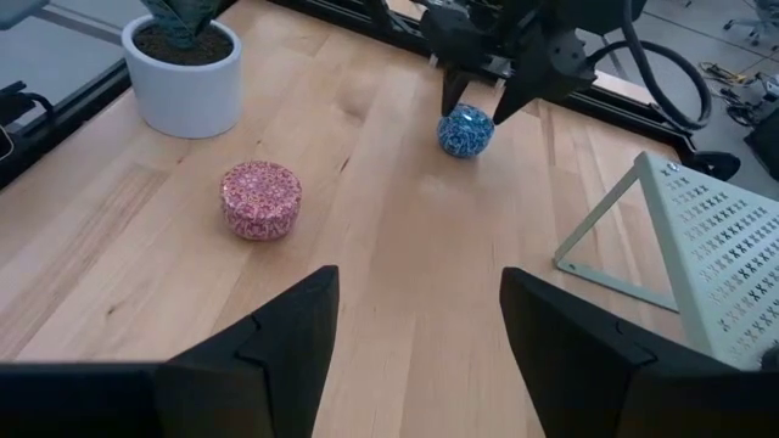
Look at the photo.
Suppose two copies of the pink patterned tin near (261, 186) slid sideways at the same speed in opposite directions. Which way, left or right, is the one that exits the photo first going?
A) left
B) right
A
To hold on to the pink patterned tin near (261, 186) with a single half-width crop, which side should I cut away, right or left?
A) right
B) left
A
